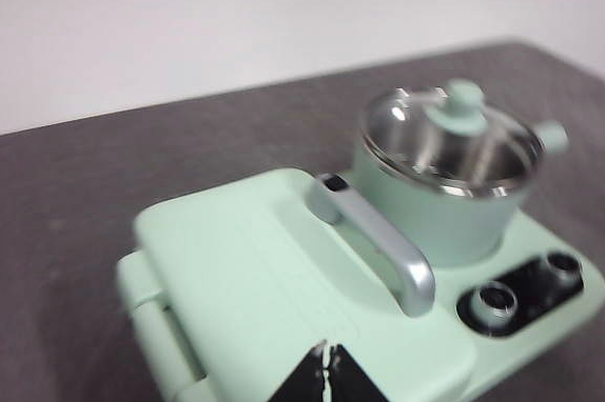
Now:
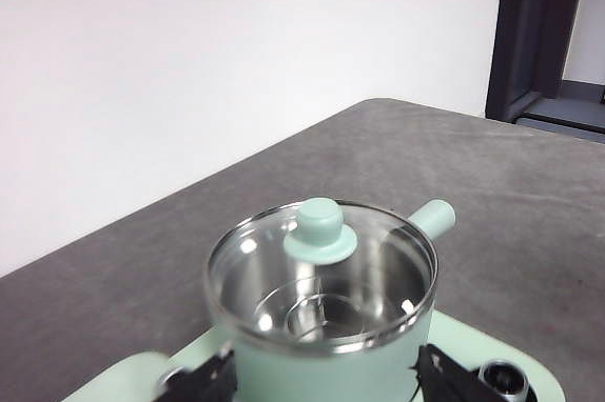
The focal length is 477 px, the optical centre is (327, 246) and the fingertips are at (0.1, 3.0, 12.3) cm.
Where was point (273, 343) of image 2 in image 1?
[401, 173]
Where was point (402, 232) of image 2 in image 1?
[518, 136]
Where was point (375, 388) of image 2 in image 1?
[463, 232]
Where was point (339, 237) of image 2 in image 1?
[474, 118]
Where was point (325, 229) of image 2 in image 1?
[467, 105]
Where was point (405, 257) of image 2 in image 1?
[513, 154]
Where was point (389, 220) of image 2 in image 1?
[512, 124]
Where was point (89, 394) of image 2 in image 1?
[252, 183]
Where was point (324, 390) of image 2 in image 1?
[426, 219]
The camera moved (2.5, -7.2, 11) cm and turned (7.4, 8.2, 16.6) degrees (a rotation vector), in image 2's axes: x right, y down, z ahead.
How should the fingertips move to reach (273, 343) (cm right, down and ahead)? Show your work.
In image 1: (401, 173)
Lens distortion: small
With the camera's turn undone = (401, 173) rotated by (-7.4, -8.2, -16.6) degrees = (318, 227)
Parallax in y = 227 − 343 = -116 px
Pixels from centre = 227 − 246 = -19 px
Depth = (focal length × move down − pixels from centre × move ahead) ÷ parallax = (477 × (-7.2) − (-19) × 11) ÷ (-116) = (-3434.4 − (-209)) ÷ (-116) = -3225.4 ÷ (-116) = 27.8 cm
Right of the camera = (x − centre x) × depth ÷ focal length = (273 − 327) × 27.8 ÷ 477 = -3.1 cm
Down from the camera = (y − centre y) × depth ÷ focal length = (343 − 246) × 27.8 ÷ 477 = 5.7 cm
From the fingertips = (right, down, depth) − fingertips = (-3.1, 5.7, 27.8) − (0.1, 3.0, 12.3) = (-3.2, 2.7, 15.5) cm
Is that point where the fingertips would close? no
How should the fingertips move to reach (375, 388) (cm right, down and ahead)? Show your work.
In image 1: (463, 232)
Lens distortion: small
With the camera's turn undone = (463, 232) rotated by (-7.4, -8.2, -16.6) degrees = (392, 265)
Parallax in y = 265 − 388 = -123 px
Pixels from centre = 265 − 246 = 19 px
Depth = (focal length × move down − pixels from centre × move ahead) ÷ parallax = (477 × (-7.2) − 19 × 11) ÷ (-123) = (-3434.4 − 209) ÷ (-123) = -3643.4 ÷ (-123) = 29.6 cm
Right of the camera = (x − centre x) × depth ÷ focal length = (375 − 327) × 29.6 ÷ 477 = 3.0 cm
Down from the camera = (y − centre y) × depth ÷ focal length = (388 − 246) × 29.6 ÷ 477 = 8.8 cm
From the fingertips = (right, down, depth) − fingertips = (3.0, 8.8, 29.6) − (0.1, 3.0, 12.3) = (2.9, 5.8, 17.3) cm
Is that point where the fingertips would close? no
